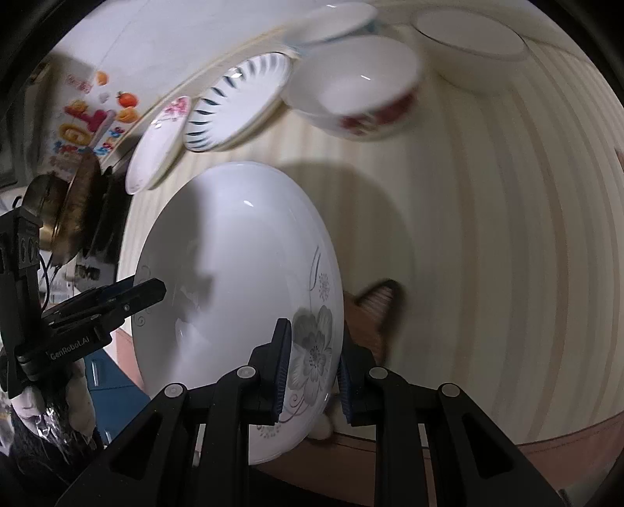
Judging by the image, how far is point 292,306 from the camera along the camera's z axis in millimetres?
126

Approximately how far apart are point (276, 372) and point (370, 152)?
181 mm

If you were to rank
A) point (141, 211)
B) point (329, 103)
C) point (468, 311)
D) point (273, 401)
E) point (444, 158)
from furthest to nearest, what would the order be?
point (141, 211) > point (329, 103) > point (444, 158) > point (468, 311) > point (273, 401)

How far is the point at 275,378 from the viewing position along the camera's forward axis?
73 millimetres

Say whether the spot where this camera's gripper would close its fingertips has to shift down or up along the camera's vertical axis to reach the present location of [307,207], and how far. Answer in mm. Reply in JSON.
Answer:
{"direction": "up", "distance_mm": 64}

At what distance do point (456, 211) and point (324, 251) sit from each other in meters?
0.12

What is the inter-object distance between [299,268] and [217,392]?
0.07 meters

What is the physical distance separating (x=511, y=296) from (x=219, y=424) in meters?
0.18

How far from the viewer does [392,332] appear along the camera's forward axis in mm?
153

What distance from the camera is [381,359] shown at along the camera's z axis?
6.03 inches

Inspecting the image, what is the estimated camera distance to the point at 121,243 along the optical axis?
37.3 cm

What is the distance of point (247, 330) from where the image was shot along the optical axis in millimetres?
141

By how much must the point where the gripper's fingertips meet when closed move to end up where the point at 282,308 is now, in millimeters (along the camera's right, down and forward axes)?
(-16, -13, 0)

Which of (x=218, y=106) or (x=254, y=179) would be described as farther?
(x=218, y=106)

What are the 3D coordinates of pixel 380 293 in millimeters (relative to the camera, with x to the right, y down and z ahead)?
(49, 19, 162)

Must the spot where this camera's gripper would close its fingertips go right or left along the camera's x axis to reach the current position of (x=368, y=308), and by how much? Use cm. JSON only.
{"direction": "right", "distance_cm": 4.0}

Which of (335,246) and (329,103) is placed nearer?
(335,246)

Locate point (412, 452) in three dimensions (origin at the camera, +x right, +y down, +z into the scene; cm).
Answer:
(2.4, 4.4, 4.0)

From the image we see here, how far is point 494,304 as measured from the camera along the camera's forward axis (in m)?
0.13

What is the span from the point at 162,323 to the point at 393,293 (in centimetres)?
18.4

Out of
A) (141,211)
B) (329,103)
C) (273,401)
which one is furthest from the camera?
(141,211)

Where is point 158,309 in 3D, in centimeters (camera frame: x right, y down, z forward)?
(-12.9, 3.7, 17.2)

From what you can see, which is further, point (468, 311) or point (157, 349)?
point (157, 349)

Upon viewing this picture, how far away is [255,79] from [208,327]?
343mm

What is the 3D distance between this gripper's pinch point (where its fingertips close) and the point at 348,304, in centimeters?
4.9

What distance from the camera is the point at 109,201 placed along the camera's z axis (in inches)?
14.54

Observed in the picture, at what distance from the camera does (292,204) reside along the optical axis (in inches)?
4.66
